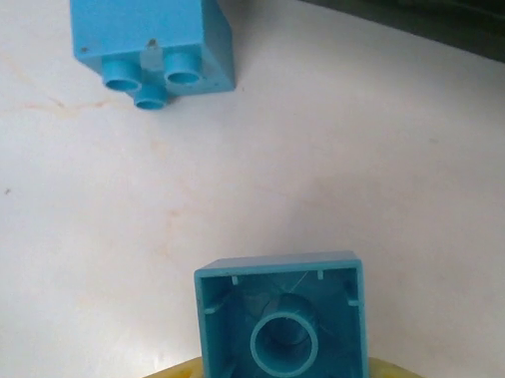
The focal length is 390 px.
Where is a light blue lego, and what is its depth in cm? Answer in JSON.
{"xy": [156, 50], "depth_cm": 9.0}
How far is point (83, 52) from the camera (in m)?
0.091
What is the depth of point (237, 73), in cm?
11.9
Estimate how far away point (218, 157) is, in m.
0.120
